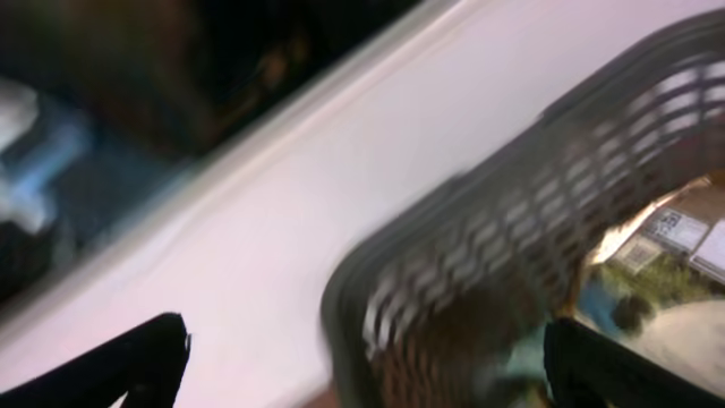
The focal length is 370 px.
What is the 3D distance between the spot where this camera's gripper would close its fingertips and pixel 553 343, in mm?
47

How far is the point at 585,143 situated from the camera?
0.348m

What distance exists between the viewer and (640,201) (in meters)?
0.383

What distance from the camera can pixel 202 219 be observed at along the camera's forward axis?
0.439 metres

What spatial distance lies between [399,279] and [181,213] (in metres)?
0.266

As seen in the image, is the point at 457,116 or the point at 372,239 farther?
the point at 457,116

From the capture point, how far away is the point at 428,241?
0.359 m

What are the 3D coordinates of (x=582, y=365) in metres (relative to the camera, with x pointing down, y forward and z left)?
(0.034, 0.076, -0.046)

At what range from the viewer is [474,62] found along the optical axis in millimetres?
408

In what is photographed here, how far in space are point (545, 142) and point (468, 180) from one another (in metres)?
0.081

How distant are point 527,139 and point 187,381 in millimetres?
616

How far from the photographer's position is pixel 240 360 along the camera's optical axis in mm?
589

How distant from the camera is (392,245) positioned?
347 mm

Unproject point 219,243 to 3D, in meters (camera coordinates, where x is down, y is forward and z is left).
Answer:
(0.048, 0.463, 0.185)

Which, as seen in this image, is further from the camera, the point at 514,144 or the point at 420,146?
the point at 420,146

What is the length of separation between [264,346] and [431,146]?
0.402 m

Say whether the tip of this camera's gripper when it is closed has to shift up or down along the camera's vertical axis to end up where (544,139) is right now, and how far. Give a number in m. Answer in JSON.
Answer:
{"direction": "up", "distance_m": 0.094}

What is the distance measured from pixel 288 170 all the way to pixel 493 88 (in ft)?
0.844

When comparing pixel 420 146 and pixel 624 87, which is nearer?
pixel 624 87

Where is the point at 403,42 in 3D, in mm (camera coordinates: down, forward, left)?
(-168, 379, -40)

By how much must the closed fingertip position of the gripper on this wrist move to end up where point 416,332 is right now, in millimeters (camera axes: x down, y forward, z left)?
(99, 286, -54)

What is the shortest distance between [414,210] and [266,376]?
0.452 m

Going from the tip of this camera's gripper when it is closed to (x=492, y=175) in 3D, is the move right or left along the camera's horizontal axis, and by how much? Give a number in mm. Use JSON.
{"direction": "right", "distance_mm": 118}

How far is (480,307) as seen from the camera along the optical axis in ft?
1.342

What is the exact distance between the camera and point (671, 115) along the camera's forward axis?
1.119 feet
